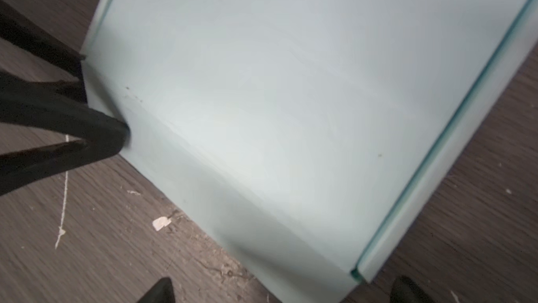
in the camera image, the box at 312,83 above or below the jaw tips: above
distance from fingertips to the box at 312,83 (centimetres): 7.0
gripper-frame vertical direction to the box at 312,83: up
